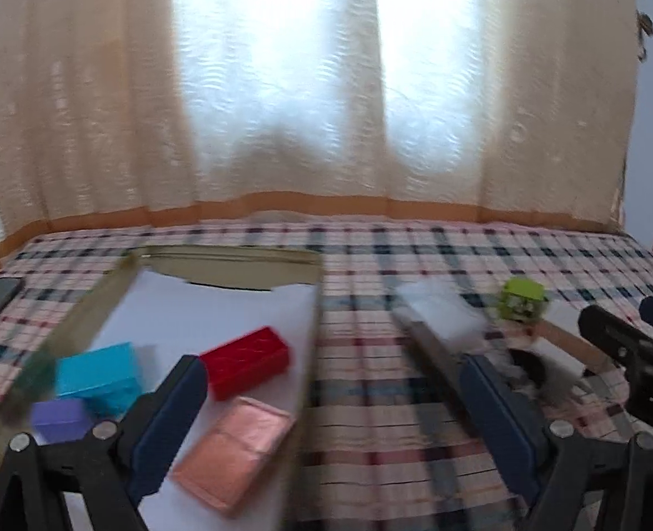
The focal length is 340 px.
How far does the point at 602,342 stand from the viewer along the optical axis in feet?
0.411

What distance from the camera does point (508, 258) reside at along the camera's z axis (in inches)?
15.86

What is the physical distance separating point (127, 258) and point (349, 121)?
31.0 centimetres

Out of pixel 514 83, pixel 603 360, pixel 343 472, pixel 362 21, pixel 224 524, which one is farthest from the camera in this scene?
pixel 514 83

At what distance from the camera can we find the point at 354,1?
0.314 m

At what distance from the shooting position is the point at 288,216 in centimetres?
49.5

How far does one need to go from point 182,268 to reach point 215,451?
0.214 meters

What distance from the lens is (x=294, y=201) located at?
19.35 inches

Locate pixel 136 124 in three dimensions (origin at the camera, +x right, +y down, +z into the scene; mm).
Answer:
(-264, -195, 390)

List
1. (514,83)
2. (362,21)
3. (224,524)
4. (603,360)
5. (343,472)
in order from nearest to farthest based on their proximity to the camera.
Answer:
(224,524), (343,472), (603,360), (362,21), (514,83)

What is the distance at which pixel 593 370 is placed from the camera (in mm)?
223

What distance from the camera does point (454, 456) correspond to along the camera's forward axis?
180 millimetres

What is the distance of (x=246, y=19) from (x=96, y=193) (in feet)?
1.147

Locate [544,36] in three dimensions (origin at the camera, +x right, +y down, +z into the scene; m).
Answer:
(0.309, -0.328, 0.327)

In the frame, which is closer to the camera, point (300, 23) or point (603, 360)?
point (603, 360)

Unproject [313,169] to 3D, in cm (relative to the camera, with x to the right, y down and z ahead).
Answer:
(-1.8, -13.4, 46.0)

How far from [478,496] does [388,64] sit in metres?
0.453

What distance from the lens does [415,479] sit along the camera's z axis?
0.549ft

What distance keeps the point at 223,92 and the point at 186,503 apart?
17.07 inches

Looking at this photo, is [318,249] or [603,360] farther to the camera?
[318,249]

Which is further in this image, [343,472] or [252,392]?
[252,392]

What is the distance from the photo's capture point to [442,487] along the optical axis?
6.33 inches

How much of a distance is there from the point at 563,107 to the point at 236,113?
481 mm
